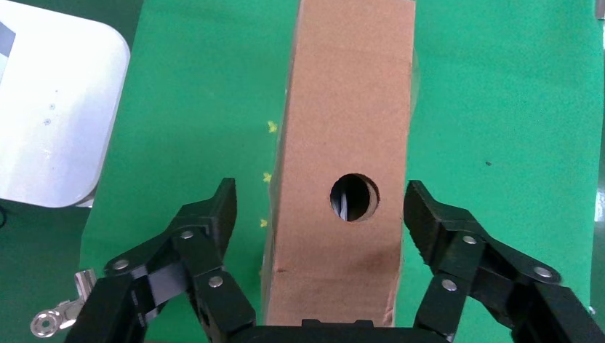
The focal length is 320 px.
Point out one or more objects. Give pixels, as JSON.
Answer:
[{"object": "box", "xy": [349, 108]}]

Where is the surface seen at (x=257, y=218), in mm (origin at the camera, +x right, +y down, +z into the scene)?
(-51, 53, 357)

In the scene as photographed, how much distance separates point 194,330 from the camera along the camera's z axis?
0.338m

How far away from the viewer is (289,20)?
0.383 metres

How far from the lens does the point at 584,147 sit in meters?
0.370

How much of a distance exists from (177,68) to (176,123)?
0.067m

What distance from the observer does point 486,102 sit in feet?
1.227

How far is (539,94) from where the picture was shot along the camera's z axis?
0.376 m

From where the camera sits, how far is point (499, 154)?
1.206ft

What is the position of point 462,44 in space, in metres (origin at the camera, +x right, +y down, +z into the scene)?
(0.192, -0.152, 0.381)

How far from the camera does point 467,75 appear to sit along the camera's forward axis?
377 millimetres

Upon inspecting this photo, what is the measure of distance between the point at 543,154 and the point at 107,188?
1.660 ft

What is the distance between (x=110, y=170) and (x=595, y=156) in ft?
1.855

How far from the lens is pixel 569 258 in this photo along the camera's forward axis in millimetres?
356

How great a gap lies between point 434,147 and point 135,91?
1.166 feet
